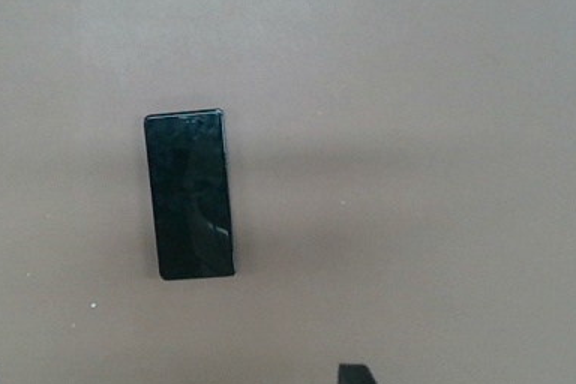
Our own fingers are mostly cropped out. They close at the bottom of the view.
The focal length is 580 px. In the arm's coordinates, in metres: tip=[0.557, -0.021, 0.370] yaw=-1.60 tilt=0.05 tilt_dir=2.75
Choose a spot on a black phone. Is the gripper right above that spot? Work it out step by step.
Black phone: pixel (185, 140)
Where the gripper would land: (201, 166)
Offset right in the picture: about -0.015 m
Offset up in the picture: about 0.025 m
Picture right, in the arm's axes = (cos(yaw), sin(yaw)) = (cos(-1.60), sin(-1.60)) = (-0.029, -1.000)
Picture up, in the arm's axes = (-sin(yaw), cos(yaw)) = (1.000, -0.029)
Move = offset right * picture right + offset up * picture up = -0.015 * (-0.029, -1.000) + 0.025 * (1.000, -0.029) = (0.025, 0.014) m
Target = tip + move = (0.557, -0.021) + (0.025, 0.014) = (0.582, -0.007) m
Length of the move = sqrt(0.025^2 + 0.014^2) = 0.029 m
Lined up (within 0.02 m)? 0.029 >= 0.02, so no
